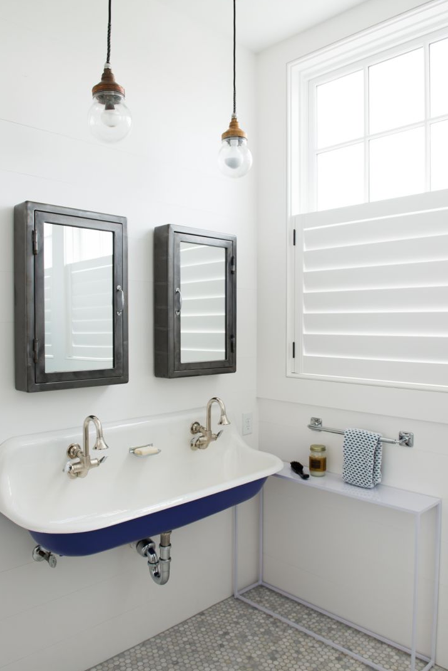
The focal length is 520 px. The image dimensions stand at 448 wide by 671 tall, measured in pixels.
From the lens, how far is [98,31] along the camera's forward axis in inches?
79.3

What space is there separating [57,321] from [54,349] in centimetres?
10

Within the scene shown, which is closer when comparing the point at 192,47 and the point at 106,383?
the point at 106,383

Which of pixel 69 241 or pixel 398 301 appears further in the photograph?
pixel 398 301

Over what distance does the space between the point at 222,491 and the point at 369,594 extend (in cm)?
90

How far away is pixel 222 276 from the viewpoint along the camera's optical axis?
2.39 metres

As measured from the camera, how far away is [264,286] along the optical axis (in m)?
2.67

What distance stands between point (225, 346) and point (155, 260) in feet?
1.69

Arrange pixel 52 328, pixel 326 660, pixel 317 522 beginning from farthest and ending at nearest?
pixel 317 522 → pixel 326 660 → pixel 52 328

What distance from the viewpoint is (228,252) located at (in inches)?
94.3

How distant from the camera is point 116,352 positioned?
197 centimetres

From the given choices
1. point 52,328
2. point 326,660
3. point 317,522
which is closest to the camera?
point 52,328

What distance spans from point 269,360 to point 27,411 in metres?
1.25

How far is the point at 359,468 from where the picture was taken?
2.19 metres

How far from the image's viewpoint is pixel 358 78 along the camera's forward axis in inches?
96.1

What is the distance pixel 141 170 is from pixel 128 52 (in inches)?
18.6

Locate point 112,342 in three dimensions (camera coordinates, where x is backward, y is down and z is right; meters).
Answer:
(-1.97, 0.03, -0.42)

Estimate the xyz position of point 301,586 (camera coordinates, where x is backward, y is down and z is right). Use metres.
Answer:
(-2.54, 1.22, 0.38)

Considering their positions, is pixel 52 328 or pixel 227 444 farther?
pixel 227 444

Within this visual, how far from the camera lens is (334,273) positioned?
2.40 meters

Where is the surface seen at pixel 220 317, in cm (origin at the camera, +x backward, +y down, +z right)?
(-238, -8, -1)

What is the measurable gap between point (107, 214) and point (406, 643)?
6.96 feet

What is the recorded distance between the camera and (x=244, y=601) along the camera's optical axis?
2.54 metres
